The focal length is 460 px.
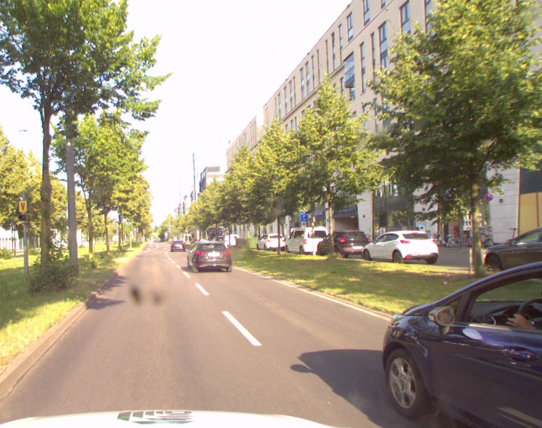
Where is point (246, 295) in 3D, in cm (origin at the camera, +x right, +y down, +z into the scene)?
(-76, 220, 1255)

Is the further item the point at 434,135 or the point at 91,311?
the point at 434,135

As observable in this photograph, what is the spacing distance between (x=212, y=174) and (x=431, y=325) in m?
59.0

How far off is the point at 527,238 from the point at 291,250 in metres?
21.5

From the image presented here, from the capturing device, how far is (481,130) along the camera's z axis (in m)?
13.7

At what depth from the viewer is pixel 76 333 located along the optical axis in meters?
7.06

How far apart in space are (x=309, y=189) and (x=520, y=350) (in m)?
21.0

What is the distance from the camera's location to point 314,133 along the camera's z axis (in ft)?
77.4

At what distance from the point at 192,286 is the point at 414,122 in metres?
7.76

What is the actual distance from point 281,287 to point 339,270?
479cm

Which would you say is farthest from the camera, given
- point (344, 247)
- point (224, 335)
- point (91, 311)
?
point (344, 247)

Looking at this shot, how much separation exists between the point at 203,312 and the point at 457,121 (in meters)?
9.04

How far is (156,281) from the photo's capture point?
16.6 metres

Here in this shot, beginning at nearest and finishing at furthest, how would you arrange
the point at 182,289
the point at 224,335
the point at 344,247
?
the point at 224,335
the point at 182,289
the point at 344,247

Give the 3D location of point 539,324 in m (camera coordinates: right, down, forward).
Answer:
(1.61, 0.71, 3.42)

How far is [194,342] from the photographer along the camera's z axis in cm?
669

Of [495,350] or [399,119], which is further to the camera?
[399,119]

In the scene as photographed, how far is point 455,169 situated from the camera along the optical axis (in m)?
15.3

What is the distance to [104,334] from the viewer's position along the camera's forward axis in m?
7.08

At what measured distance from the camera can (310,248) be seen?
111 feet

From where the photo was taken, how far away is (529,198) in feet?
104

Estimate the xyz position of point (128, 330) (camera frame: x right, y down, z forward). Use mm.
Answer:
(-2449, 1983, 7419)

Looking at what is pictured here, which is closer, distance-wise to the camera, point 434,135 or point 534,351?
point 534,351
